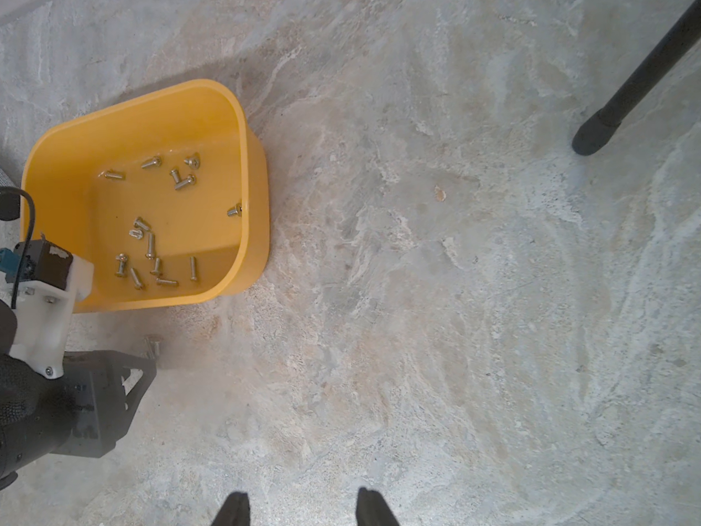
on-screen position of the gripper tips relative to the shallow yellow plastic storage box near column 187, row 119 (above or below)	below
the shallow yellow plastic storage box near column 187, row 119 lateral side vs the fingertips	left
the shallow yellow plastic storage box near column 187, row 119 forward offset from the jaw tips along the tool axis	11.9 in
